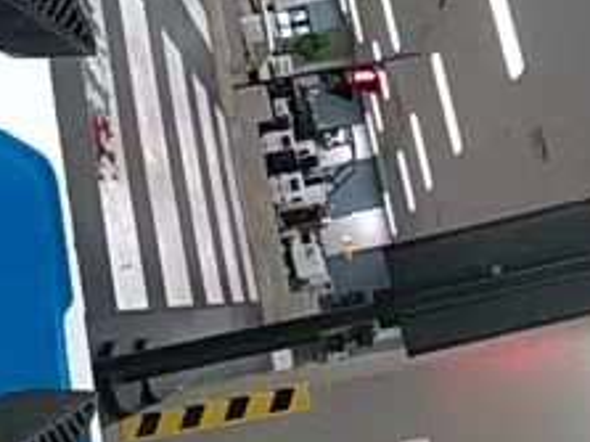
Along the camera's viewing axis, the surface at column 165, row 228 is 365.5 centimetres out.
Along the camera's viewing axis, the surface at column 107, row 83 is 311.4 centimetres out.
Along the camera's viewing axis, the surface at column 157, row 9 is 465.9 centimetres out.
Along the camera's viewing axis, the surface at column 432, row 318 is 167.6 centimetres out.
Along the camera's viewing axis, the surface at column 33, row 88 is 61.7 centimetres out.
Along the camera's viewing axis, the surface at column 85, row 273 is 241.5 centimetres out.
